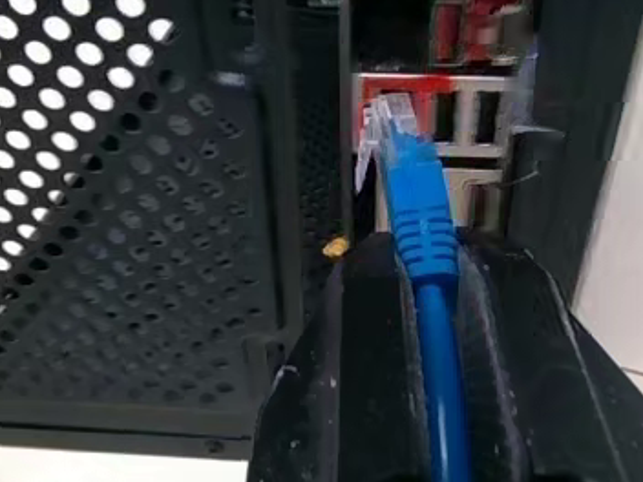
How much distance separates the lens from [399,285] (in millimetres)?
76

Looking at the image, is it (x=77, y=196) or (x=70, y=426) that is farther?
(x=70, y=426)

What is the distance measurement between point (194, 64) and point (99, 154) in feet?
0.101

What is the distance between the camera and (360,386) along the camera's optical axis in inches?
2.51

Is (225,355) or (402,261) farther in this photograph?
(225,355)

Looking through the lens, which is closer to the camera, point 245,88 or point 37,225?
point 245,88

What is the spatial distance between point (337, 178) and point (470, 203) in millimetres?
29

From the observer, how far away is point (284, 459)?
62 millimetres

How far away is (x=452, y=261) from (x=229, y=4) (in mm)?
71

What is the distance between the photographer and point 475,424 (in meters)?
0.069

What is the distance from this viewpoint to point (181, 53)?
0.436 feet

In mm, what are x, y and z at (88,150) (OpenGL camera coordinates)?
(-48, 19, -149)

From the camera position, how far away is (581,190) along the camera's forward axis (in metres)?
0.148

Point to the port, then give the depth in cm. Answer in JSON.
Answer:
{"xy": [444, 117], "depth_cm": 14.2}

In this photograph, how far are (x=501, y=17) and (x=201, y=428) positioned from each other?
13.9 centimetres

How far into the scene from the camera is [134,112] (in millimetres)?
142

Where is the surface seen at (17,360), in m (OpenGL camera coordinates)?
(-0.080, -0.031, -0.195)

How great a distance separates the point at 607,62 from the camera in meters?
0.130
